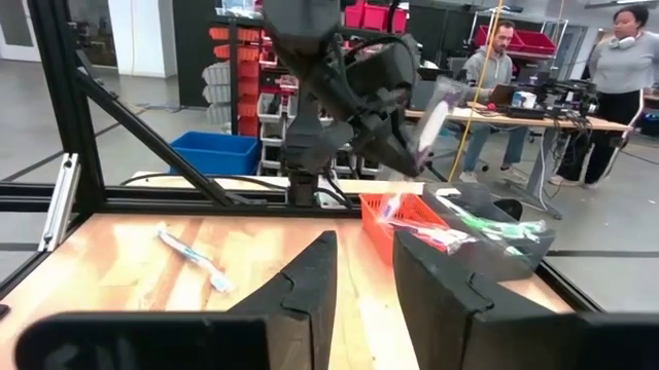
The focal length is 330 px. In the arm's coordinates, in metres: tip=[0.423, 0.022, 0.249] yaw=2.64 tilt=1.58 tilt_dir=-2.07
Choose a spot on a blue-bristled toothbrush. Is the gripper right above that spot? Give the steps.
Blue-bristled toothbrush: pixel (220, 282)
Spot straight below the gripper: below the image
Error right in the image: about -0.141 m
Error up in the image: about 0.270 m
Image right, in the arm's axes = (cos(yaw), sin(yaw)) = (cos(2.64), sin(2.64)) = (-0.877, 0.481)
Image up, in the arm's axes = (-sin(yaw), cos(yaw)) = (-0.481, -0.877)
Move = error right * image right + error up * image up = -0.141 * (-0.877, 0.481) + 0.270 * (-0.481, -0.877) = (-0.006, -0.305) m
Goal = tip + move = (0.423, 0.022) + (-0.006, -0.305) = (0.417, -0.283) m
Length of the move = sqrt((-0.006)^2 + (-0.305)^2) = 0.305 m
Lined up (within 0.02 m)? 0.305 >= 0.02, so no
